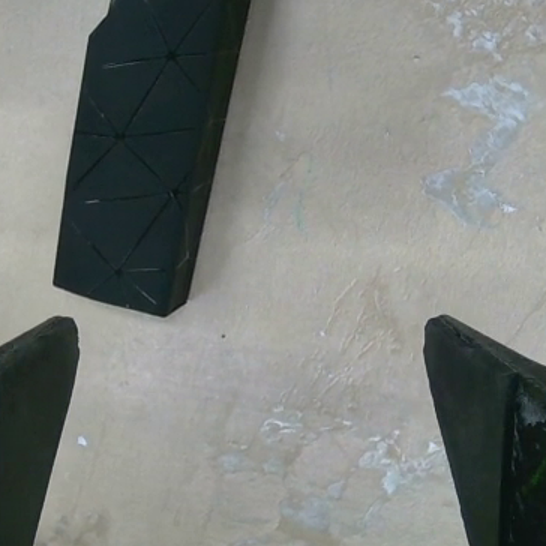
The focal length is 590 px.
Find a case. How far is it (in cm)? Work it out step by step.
Position in the image: (158, 110)
Edges: (80, 91), (224, 121)
Size in pixels = sqrt((224 - 80)**2 + (121 - 91)**2) = 147 px
Actual size ~ 6.0 cm
Depth = focal length * actual size / size in pixels = 590 * 6.0 / 147 = 24.1 cm
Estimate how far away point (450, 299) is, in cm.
25.0
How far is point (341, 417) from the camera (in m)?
0.272
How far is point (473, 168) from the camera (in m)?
0.240
